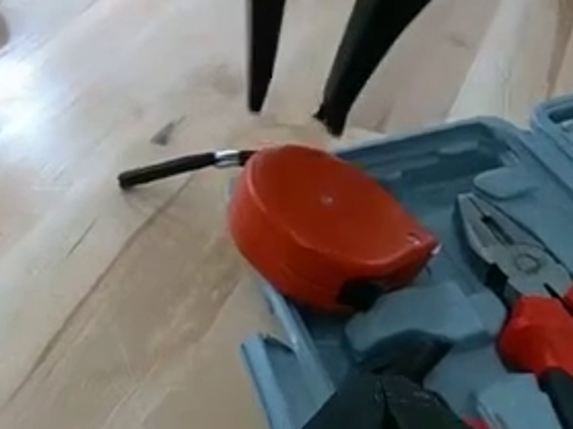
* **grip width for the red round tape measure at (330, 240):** 2.5 in.
